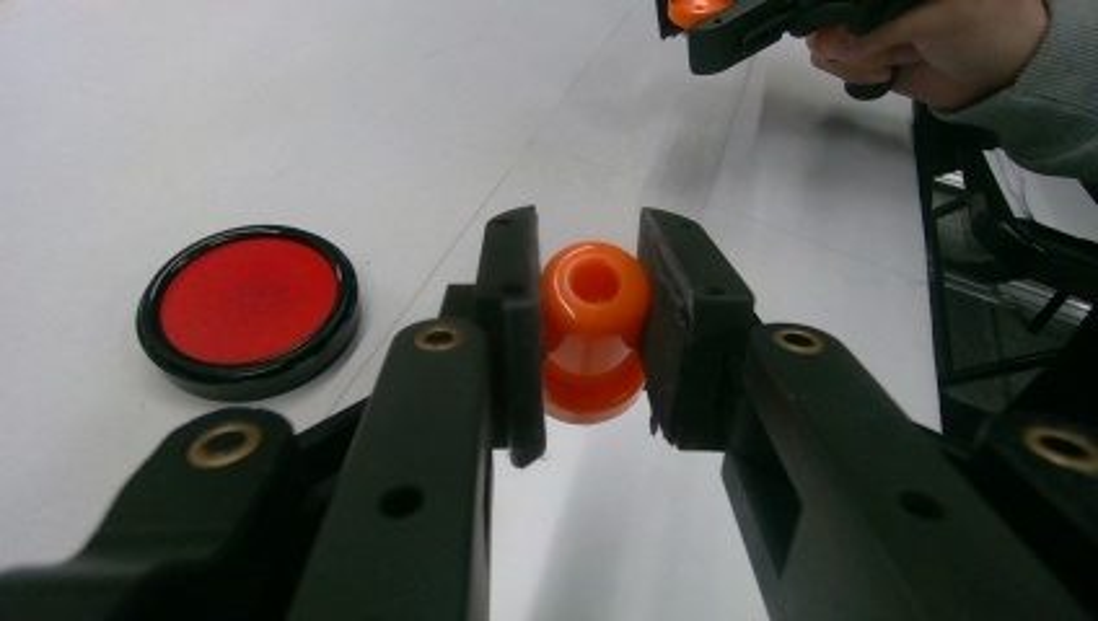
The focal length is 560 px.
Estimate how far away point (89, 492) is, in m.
0.156
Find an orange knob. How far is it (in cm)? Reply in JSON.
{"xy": [596, 293], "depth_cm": 10.0}
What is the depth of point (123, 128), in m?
0.252
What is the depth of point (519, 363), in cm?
7.9
